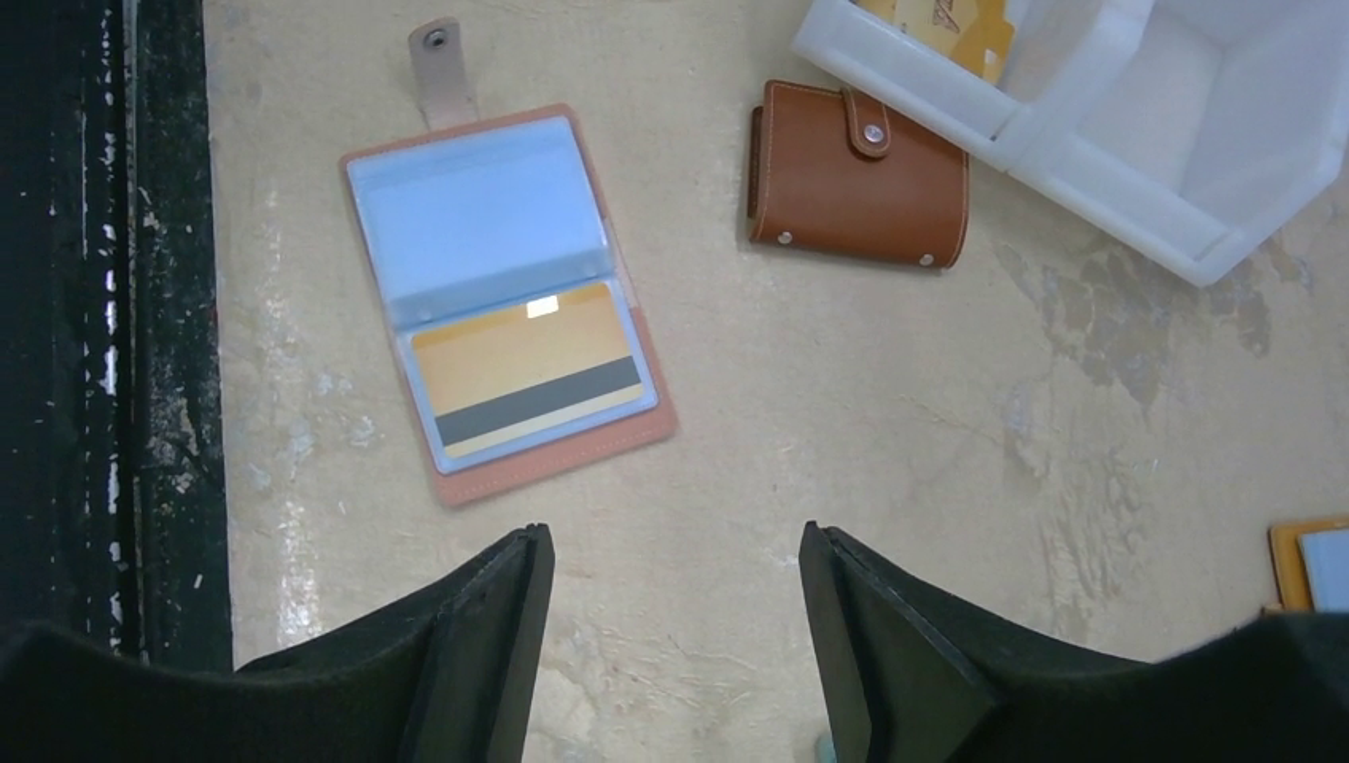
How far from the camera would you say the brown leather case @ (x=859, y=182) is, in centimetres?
about 32.4 centimetres
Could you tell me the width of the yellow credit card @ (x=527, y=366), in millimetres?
about 55 millimetres
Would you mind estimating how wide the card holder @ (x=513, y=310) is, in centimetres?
about 10.3 centimetres
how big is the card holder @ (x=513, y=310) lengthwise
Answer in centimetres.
about 15.9 centimetres
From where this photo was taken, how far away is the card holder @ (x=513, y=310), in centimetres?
about 29.3 centimetres
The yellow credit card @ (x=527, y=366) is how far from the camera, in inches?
about 11.4 inches
